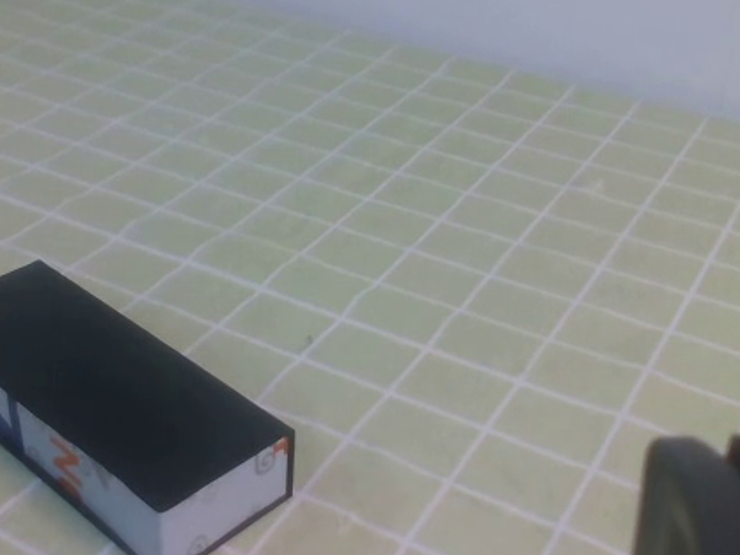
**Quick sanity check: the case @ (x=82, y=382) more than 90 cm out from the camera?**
no

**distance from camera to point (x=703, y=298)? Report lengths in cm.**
60.1 cm

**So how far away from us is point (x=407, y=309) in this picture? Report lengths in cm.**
57.9 cm

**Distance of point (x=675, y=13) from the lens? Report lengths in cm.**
77.7 cm

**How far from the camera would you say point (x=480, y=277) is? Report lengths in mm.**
612 mm

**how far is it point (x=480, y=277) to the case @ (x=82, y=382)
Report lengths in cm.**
25.2 cm

